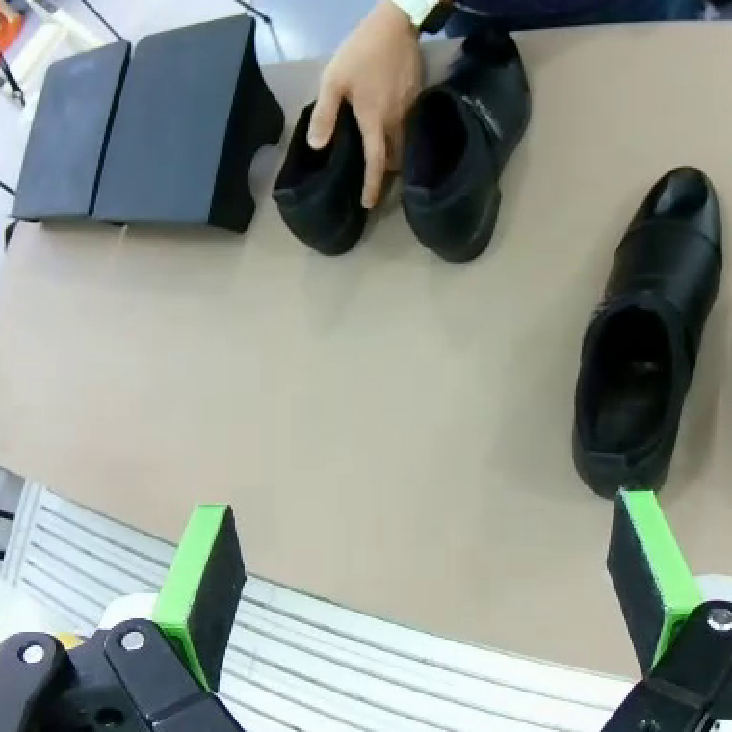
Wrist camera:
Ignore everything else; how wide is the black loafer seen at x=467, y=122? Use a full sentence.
The span of the black loafer seen at x=467, y=122 from edge to edge is 3.9 in.
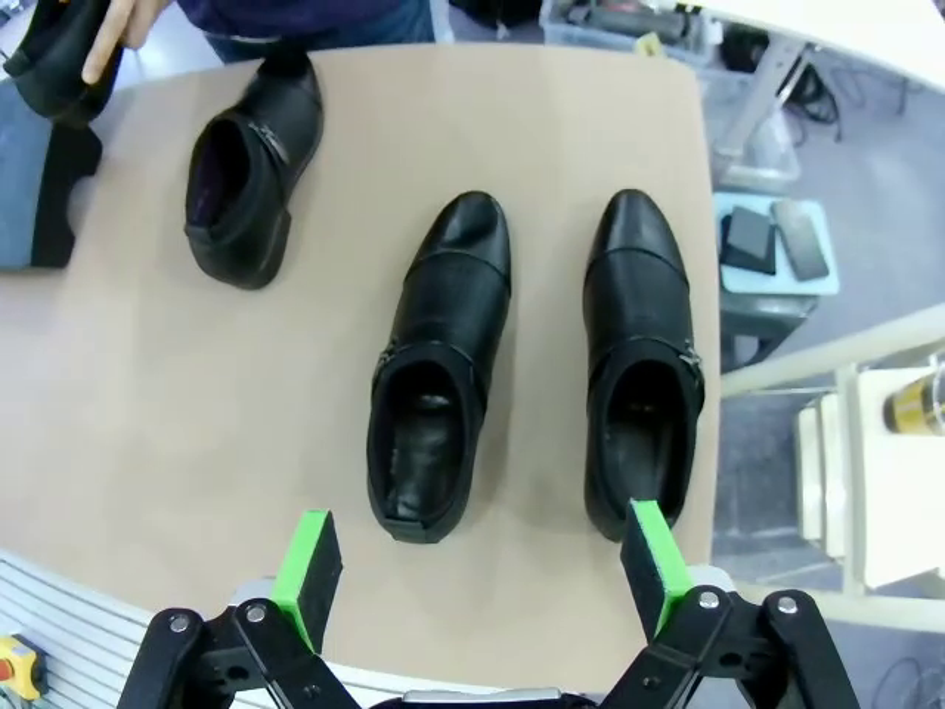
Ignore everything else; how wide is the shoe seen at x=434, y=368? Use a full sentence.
The span of the shoe seen at x=434, y=368 from edge to edge is 2.8 in.
